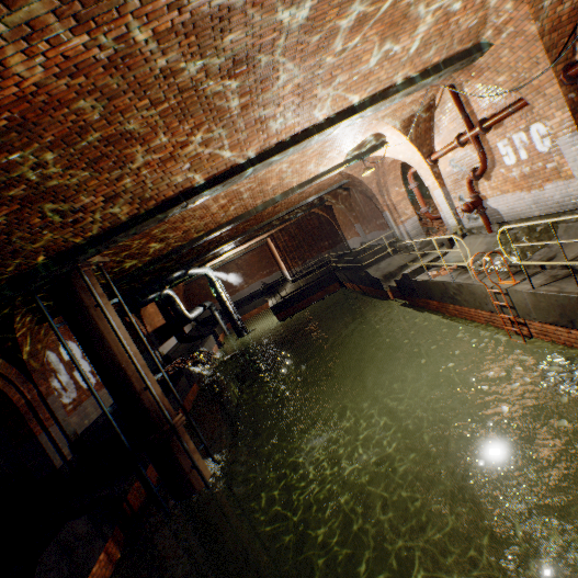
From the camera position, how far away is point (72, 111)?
3.12 m

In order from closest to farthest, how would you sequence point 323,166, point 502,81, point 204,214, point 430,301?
point 502,81
point 204,214
point 323,166
point 430,301

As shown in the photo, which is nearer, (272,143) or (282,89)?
(282,89)

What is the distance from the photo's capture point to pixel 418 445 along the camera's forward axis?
1203cm

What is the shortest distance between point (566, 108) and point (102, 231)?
8.44 metres

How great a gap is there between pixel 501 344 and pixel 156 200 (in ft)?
27.5

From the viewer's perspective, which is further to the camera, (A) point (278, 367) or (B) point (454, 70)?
(A) point (278, 367)

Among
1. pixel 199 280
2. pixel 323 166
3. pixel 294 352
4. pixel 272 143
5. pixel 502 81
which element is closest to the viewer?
pixel 272 143

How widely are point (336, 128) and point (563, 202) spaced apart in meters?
5.50

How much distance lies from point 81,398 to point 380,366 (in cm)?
1348

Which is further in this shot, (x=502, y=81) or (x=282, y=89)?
(x=502, y=81)

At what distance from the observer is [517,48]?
19.6 ft

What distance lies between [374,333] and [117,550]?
663 inches

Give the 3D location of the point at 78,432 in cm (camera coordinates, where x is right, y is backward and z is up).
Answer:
(-679, -1162, -464)

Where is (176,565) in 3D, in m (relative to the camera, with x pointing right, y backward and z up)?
(-2.95, -9.44, -7.26)

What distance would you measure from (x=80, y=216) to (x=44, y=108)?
2398 mm

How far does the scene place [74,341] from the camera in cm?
1384

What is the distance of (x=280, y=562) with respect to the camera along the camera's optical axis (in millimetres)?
10333

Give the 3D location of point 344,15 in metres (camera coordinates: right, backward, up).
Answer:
(0.62, -3.78, 3.00)

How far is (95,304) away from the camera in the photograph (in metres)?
7.94

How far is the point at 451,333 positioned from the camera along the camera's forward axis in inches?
434

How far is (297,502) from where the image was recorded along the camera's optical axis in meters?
12.5

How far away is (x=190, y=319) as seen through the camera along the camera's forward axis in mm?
21032
